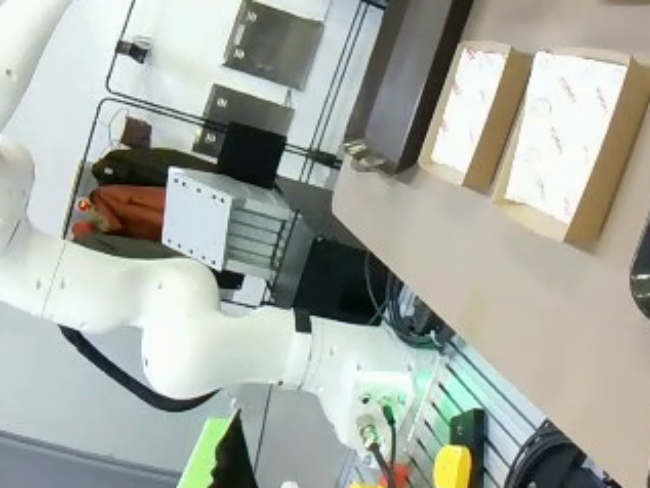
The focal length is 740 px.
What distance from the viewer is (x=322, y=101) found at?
4370mm

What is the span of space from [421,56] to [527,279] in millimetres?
478

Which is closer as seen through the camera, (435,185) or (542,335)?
(542,335)

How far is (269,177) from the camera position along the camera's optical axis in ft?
8.387

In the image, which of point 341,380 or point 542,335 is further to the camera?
point 341,380

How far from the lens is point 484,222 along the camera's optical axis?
2.272 ft

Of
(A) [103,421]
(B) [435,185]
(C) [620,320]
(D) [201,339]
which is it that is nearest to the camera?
(C) [620,320]

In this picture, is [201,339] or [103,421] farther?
[103,421]

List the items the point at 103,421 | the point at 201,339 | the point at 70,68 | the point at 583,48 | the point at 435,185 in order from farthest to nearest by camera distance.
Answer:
the point at 103,421, the point at 70,68, the point at 201,339, the point at 435,185, the point at 583,48

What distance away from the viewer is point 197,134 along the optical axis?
422.4 centimetres

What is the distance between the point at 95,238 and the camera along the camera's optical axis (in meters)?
3.972

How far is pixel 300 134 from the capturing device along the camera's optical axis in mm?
4382

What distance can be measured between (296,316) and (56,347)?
3592 mm

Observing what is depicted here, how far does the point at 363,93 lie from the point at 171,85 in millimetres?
3167

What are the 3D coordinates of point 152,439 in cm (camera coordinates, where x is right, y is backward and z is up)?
(-110.8, -452.1, -122.6)

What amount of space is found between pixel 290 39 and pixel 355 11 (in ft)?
1.416

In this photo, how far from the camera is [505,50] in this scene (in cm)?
68.4

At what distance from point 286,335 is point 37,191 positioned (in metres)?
3.432

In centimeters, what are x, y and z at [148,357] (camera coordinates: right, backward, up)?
(-23.7, -96.8, -15.0)

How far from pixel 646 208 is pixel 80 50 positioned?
395.0 cm

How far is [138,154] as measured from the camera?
3971 millimetres

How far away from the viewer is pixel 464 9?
85.7 cm

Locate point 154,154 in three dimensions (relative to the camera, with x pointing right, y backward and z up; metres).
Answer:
(-0.937, -3.981, 0.478)
